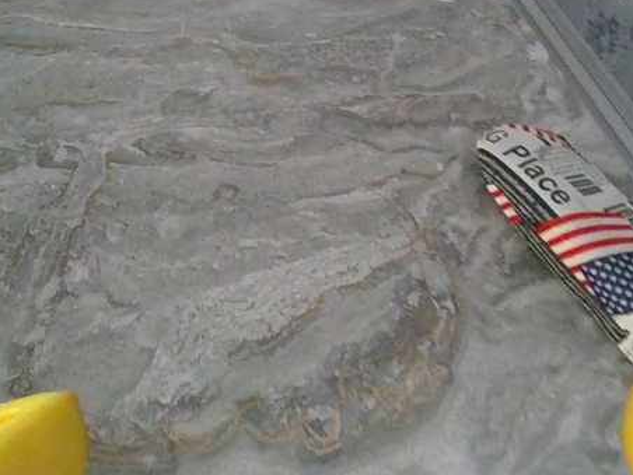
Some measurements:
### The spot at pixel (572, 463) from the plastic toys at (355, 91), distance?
I don't see any plastic toys in this image.

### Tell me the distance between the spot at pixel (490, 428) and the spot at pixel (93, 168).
255 mm

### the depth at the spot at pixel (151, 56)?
369 mm

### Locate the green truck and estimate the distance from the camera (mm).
I don't see any green truck in this image.

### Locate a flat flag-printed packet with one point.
(607, 250)

